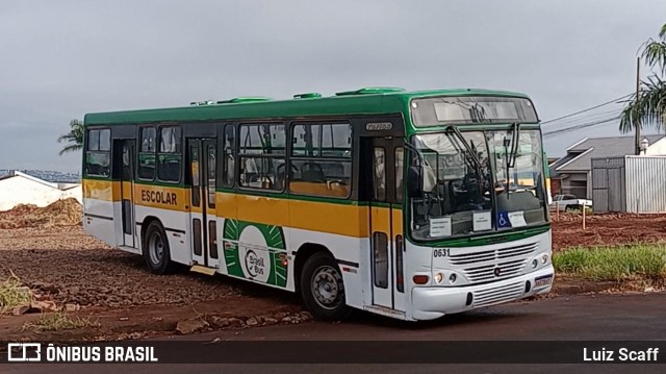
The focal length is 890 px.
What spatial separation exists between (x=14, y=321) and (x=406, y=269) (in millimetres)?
5390

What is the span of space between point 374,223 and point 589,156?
4938cm

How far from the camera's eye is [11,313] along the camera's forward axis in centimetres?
1273

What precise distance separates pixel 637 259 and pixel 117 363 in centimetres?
1017

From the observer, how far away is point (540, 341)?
402 inches

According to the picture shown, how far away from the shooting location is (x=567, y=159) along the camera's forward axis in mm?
62219

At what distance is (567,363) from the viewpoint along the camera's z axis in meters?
8.90

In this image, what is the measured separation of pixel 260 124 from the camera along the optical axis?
13.6 metres

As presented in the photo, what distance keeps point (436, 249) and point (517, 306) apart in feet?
10.7

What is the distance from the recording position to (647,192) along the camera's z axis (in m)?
38.5

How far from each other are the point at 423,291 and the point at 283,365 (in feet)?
7.28

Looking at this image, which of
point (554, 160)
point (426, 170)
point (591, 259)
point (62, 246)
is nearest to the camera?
point (426, 170)

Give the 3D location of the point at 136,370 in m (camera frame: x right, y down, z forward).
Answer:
(-2.06, 1.93, 9.38)

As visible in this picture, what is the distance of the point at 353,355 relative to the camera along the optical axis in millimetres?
9734

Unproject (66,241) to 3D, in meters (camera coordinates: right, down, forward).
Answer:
(-7.41, 1.50, 24.73)

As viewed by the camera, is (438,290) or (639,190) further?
(639,190)

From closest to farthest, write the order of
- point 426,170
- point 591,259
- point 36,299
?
1. point 426,170
2. point 36,299
3. point 591,259

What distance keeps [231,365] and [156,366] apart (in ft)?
2.67

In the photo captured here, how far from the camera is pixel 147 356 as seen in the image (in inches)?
398

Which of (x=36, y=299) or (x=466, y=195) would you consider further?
(x=36, y=299)

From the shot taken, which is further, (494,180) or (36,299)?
(36,299)

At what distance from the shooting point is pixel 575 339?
1033 cm

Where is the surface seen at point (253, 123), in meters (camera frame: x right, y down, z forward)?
(-1.23, -0.98, 13.74)
